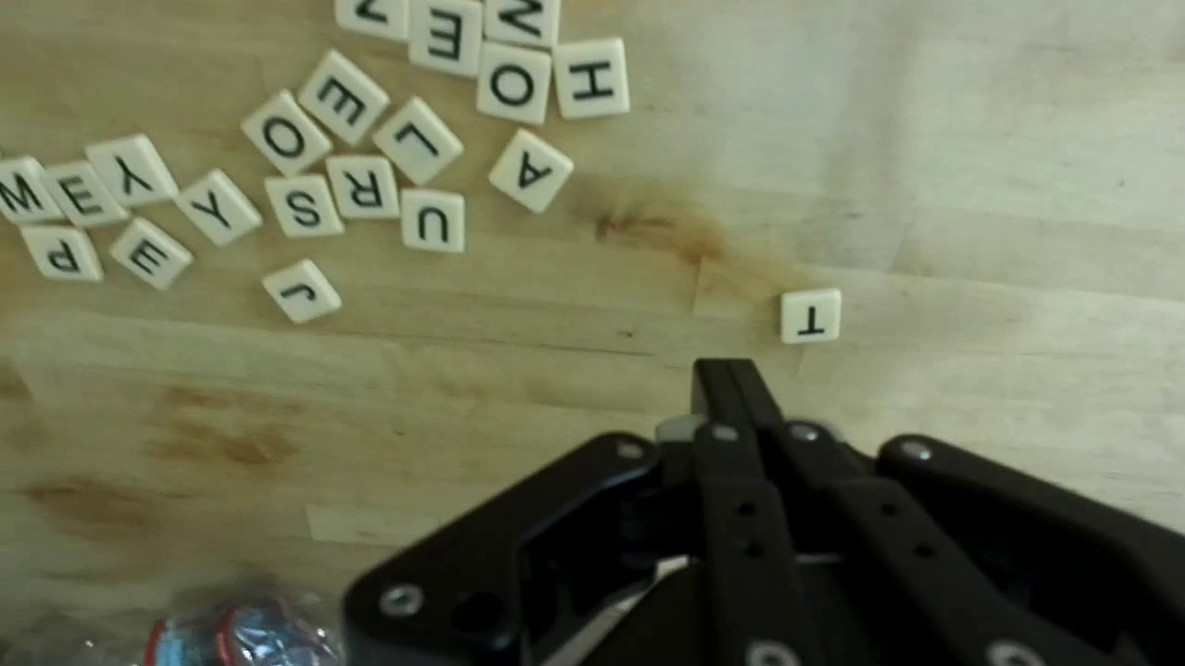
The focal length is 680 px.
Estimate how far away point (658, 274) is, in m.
0.220
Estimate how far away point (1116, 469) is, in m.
0.265
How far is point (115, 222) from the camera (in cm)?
21.4
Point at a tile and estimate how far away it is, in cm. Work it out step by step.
Location: (532, 171)
Opposite edges: (503, 153), (559, 190)
Size in pixels = √((559 − 503)² + (190 − 153)²) = 67 px
Physical size ≈ 1.9 cm
Depth = focal length × physical size ÷ size in pixels = 680 × 1.9 ÷ 67 = 19.3 cm
